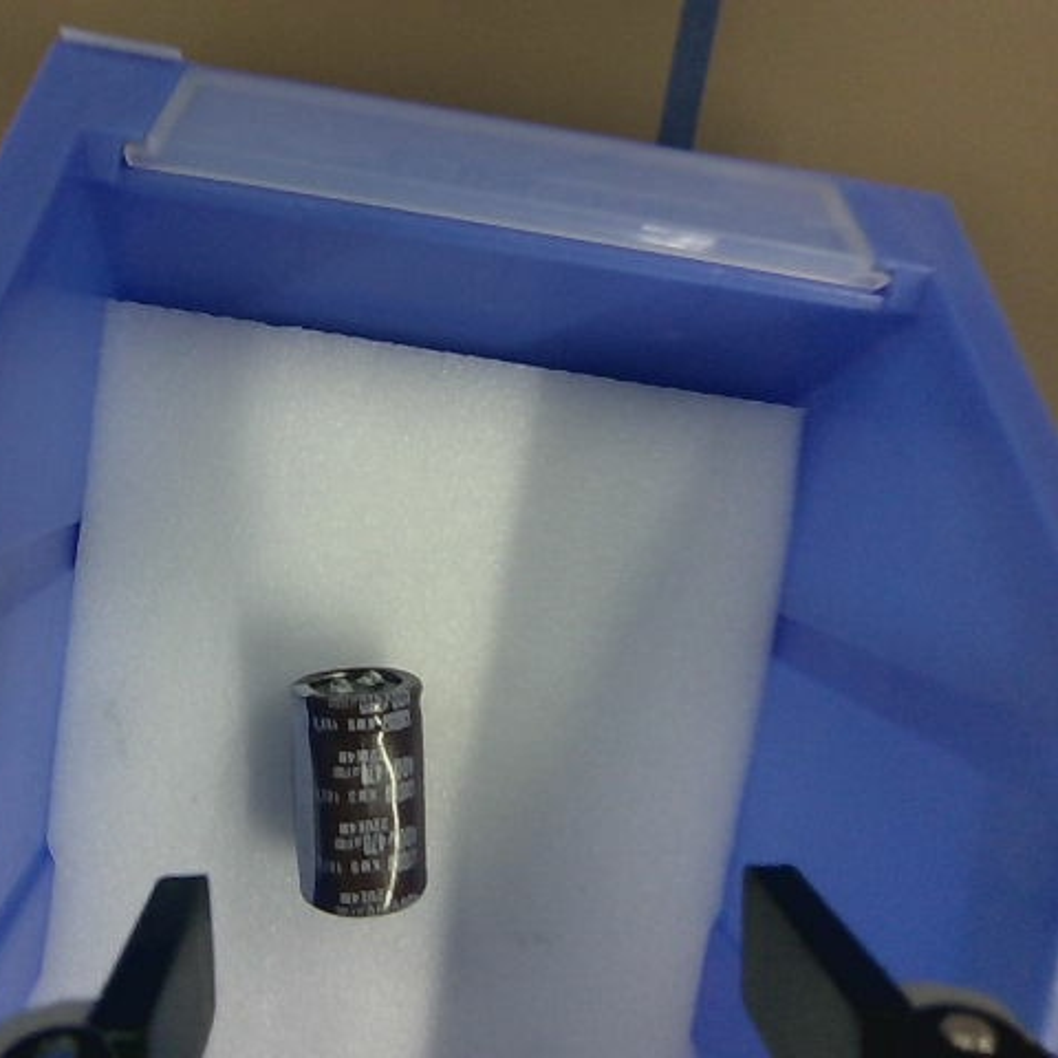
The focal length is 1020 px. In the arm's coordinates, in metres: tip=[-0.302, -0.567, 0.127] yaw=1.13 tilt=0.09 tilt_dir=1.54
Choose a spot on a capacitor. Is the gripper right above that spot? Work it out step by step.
Capacitor: at (358, 739)
Where the gripper would land: (423, 770)
Gap right in the picture ≈ -0.015 m
Gap up in the picture ≈ 0.009 m
Picture right, in the arm's axes = (cos(yaw), sin(yaw)) = (cos(1.13), sin(1.13)) = (0.427, 0.904)
Picture up, in the arm's axes = (-sin(yaw), cos(yaw)) = (-0.904, 0.427)
Move = gap right × picture right + gap up × picture up = -0.015 × (0.427, 0.904) + 0.009 × (-0.904, 0.427) = (-0.015, -0.010) m
New position = tip + move = (-0.302, -0.567) + (-0.015, -0.010) = (-0.317, -0.577) m
Distance to move = √((-0.015)² + (-0.010)²) = 0.018 m
Lined up (within 0.02 m)? 0.018 < 0.02, so yes
